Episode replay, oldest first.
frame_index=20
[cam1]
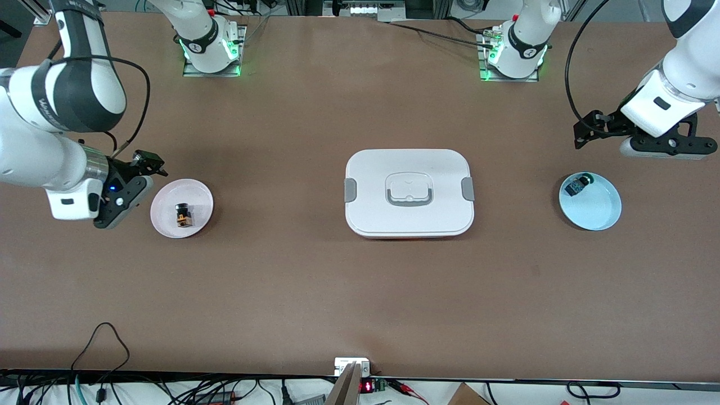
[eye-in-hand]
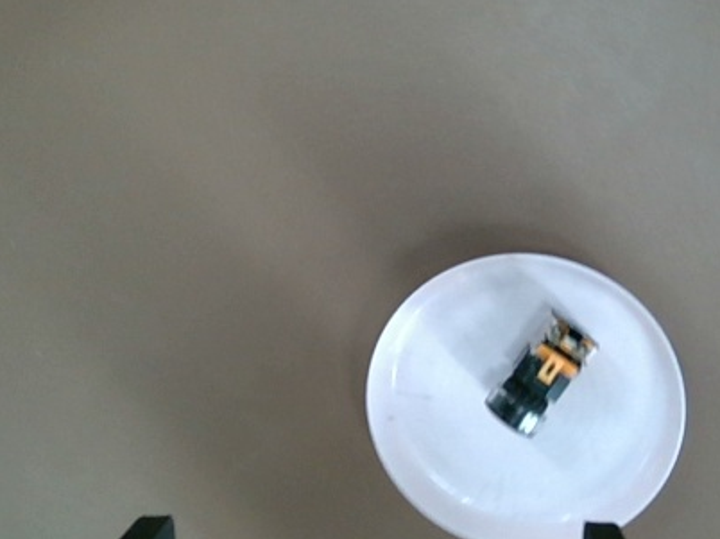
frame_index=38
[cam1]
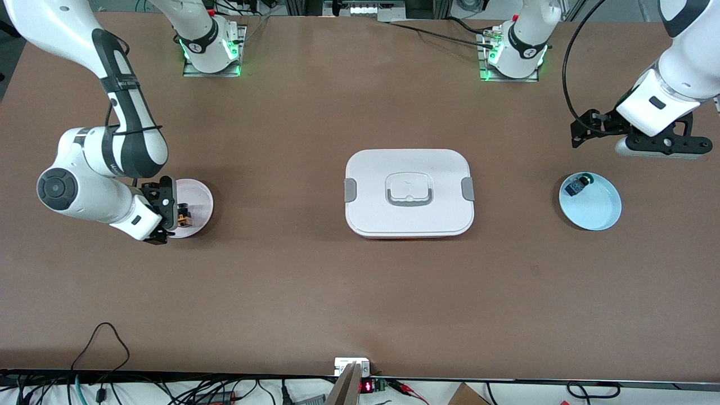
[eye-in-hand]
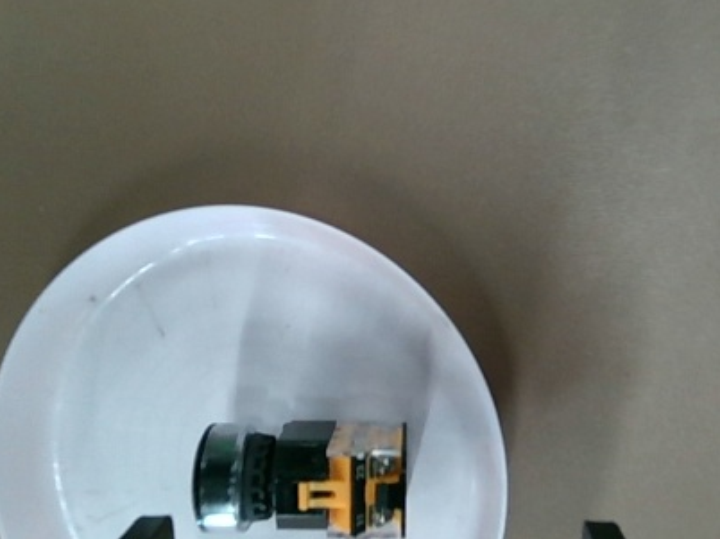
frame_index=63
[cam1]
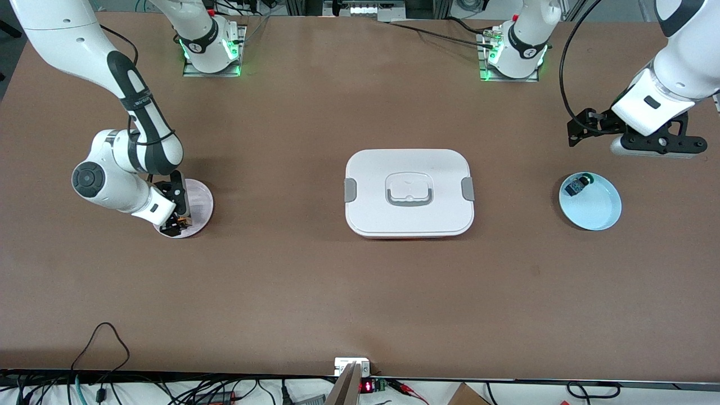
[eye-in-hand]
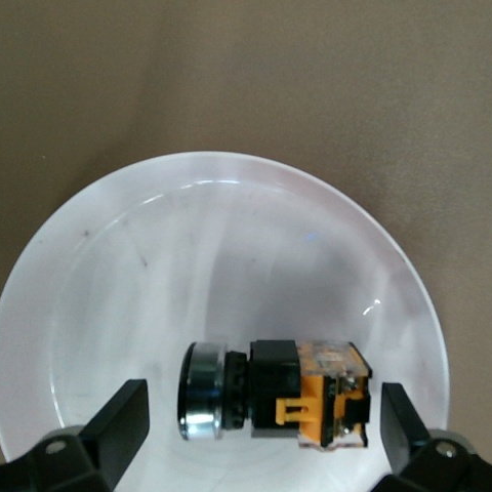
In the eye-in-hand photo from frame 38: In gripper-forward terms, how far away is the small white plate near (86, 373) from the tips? About 3.8 inches
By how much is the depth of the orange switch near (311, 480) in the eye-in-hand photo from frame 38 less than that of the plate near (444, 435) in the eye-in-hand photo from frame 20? 8.7 inches
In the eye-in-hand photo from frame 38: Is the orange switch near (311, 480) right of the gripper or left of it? Left
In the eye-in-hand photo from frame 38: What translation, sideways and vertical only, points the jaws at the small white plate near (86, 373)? Left by 4.6 inches, then up by 0.6 inches
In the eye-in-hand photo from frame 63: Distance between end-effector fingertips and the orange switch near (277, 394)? About 1.1 inches
